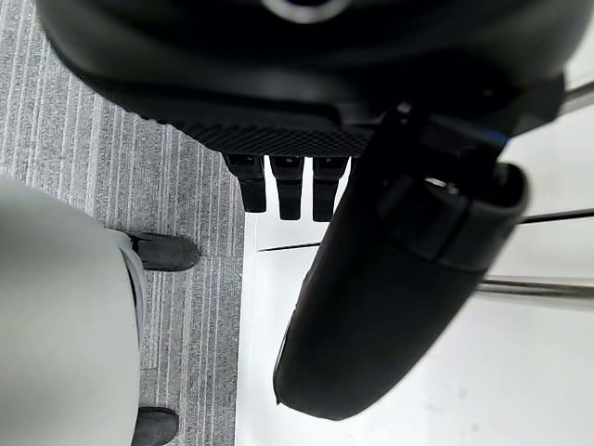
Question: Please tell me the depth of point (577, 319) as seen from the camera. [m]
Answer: 0.095m

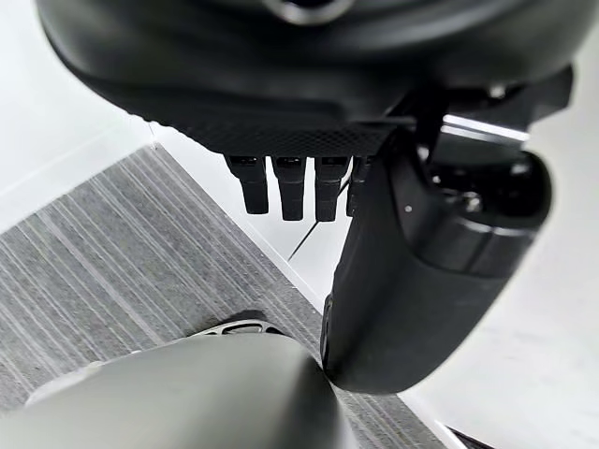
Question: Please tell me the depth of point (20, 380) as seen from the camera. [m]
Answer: 0.476m

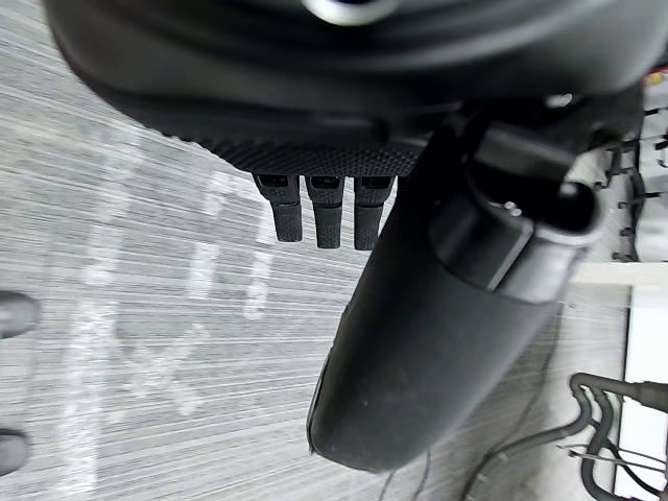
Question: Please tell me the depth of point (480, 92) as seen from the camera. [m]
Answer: 0.044m

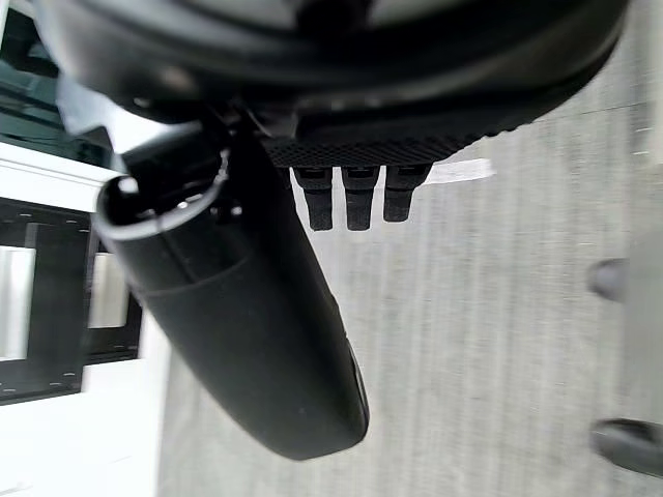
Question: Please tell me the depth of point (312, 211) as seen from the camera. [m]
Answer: 0.160m

